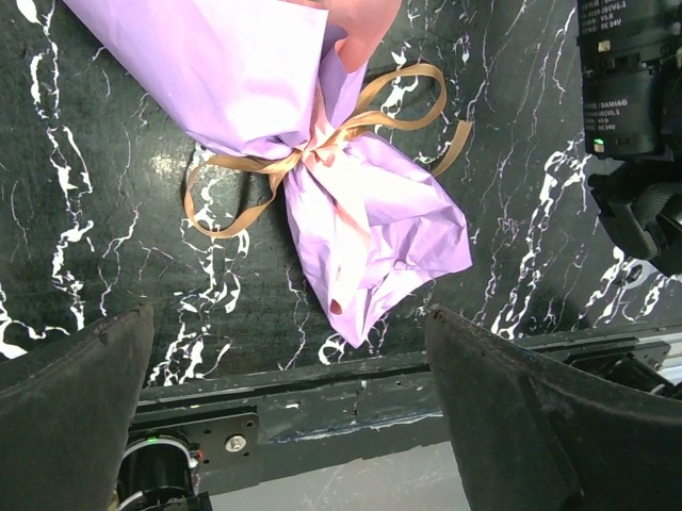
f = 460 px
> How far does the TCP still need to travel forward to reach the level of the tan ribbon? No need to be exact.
~6 inches
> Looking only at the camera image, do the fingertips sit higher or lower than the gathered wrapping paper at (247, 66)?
lower
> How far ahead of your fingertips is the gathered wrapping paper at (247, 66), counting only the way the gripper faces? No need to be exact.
~5 inches
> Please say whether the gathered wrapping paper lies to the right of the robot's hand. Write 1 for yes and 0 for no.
0
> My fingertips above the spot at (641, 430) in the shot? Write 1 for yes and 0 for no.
1
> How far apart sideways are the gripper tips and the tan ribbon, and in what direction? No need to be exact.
2 inches to the right
